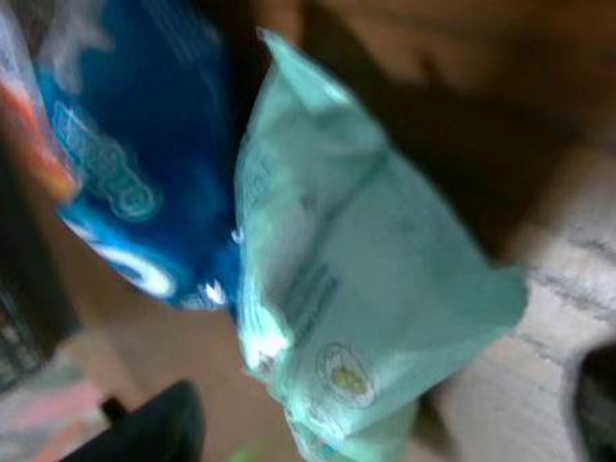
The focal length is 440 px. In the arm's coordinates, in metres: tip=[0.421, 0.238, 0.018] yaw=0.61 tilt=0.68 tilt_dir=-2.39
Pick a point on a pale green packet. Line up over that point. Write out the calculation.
Pale green packet: at (349, 300)
Where the gripper would land: (372, 405)
Offset right in the image ≈ -0.005 m
Offset up in the image ≈ 0.026 m
Image right, in the arm's axes = (cos(yaw), sin(yaw)) = (cos(0.61), sin(0.61)) = (0.820, 0.573)
Image up, in the arm's axes = (-sin(yaw), cos(yaw)) = (-0.573, 0.820)
Move = offset right × image right + offset up × image up = -0.005 × (0.820, 0.573) + 0.026 × (-0.573, 0.820) = (-0.019, 0.018) m
Target = tip + move = (0.421, 0.238) + (-0.019, 0.018) = (0.402, 0.256) m
Distance to move = √((-0.019)² + 0.018²) = 0.026 m
Already lined up (within 0.02 m)? 0.026 ≥ 0.02, so no
